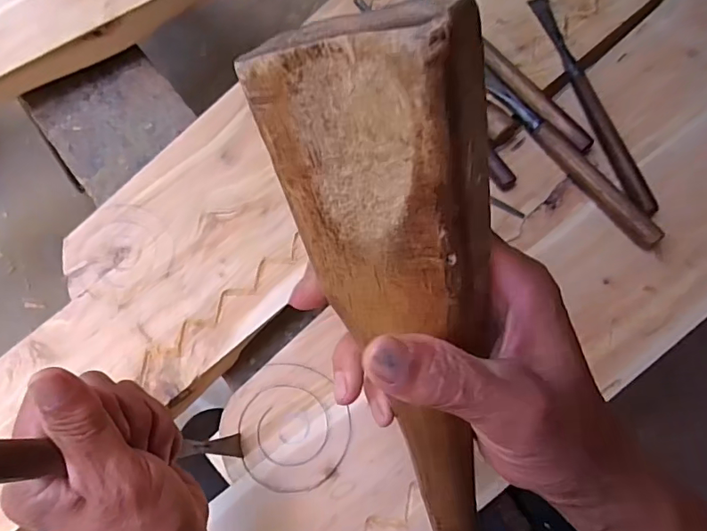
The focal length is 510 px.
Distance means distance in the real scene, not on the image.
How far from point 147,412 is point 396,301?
165 mm

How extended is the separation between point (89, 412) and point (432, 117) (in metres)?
0.190

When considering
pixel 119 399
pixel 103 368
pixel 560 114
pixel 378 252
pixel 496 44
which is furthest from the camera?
pixel 496 44

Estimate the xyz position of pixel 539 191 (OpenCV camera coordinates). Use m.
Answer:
(0.170, -0.065, 0.484)

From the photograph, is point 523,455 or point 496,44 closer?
point 523,455

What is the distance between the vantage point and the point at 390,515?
375mm

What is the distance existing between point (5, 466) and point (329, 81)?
193 mm

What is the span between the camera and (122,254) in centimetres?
46.3

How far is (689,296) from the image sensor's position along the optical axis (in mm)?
441

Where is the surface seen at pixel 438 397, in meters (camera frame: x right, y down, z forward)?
(0.027, 0.044, 0.162)

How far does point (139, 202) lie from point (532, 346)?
40.8 cm

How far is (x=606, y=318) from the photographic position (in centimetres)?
43.8

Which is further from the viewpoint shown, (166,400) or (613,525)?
(166,400)

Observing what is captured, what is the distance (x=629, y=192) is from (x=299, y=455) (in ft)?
1.208

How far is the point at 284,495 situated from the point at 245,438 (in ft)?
0.184

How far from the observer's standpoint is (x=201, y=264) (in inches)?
17.83

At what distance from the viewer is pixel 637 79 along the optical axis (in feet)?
1.710

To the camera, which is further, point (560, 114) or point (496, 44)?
point (496, 44)

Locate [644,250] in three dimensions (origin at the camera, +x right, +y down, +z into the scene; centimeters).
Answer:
(25.2, -1.0, 45.5)

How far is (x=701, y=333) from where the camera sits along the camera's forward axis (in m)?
1.468

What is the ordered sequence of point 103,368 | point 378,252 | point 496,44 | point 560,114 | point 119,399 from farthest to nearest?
1. point 496,44
2. point 560,114
3. point 103,368
4. point 119,399
5. point 378,252

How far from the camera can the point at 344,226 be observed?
0.170 m

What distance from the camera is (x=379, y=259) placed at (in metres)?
0.171
